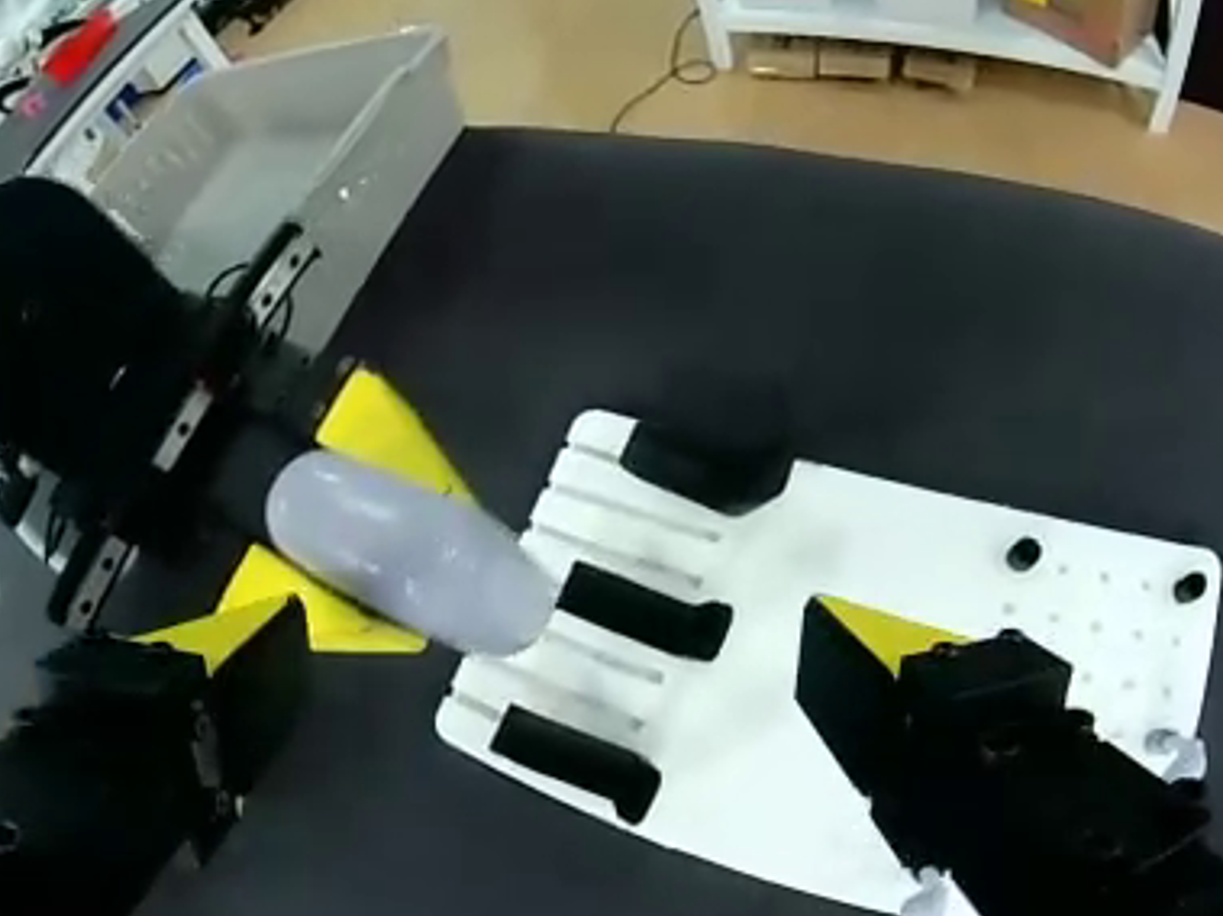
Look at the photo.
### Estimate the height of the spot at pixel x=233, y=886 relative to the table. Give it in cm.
0.0

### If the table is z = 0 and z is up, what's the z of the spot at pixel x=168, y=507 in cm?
14.8

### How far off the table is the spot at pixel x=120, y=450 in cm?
16.3

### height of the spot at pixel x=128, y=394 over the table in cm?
16.6

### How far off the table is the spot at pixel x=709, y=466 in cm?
3.2

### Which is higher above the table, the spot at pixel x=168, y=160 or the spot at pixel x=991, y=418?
spot at pixel x=168, y=160

